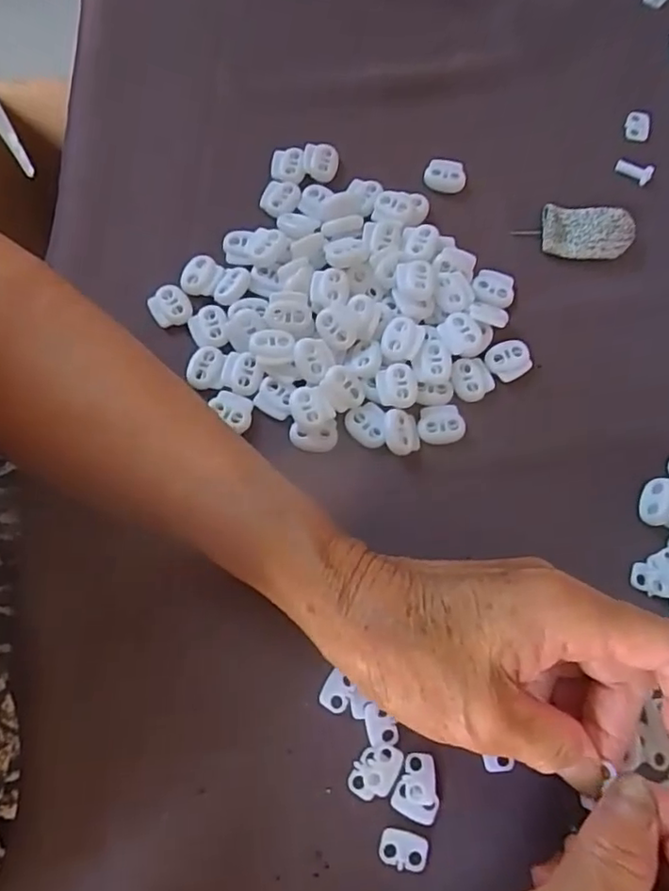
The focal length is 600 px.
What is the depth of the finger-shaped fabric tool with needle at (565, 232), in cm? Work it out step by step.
Opposite edges: (512, 231), (635, 237)
Physical size ≈ 6.5 cm
Apparent size = √((635 − 512)² + (237 − 231)²) = 123 px
Depth = focal length × physical size ÷ apparent size = 600 × 6.5 ÷ 123 = 31.7 cm
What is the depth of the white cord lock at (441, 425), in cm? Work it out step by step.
Opposite edges: (417, 425), (465, 425)
Physical size ≈ 2.3 cm
Apparent size = 465 − 417 = 48 px
Depth = focal length × physical size ÷ apparent size = 600 × 2.3 ÷ 48 = 28.8 cm
